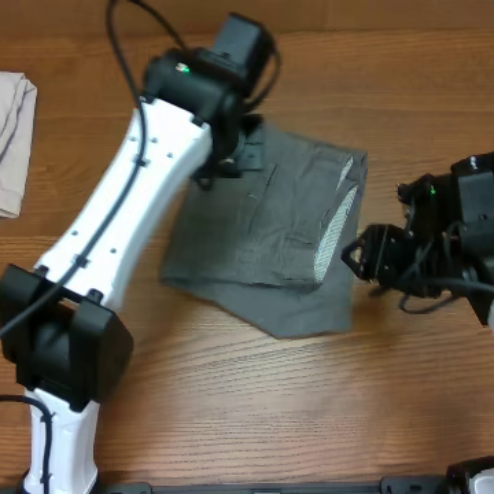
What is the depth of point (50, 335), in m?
0.512
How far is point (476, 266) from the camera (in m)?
0.563
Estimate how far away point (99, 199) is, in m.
0.494
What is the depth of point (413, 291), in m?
0.735
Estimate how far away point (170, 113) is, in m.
0.519
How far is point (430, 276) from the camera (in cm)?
67.0
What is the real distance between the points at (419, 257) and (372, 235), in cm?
6.5
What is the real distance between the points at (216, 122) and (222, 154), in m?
0.111
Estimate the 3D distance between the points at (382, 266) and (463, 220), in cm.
12.0
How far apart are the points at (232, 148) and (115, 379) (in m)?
0.270
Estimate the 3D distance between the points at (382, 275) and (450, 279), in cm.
11.9
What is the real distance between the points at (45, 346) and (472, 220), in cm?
41.0
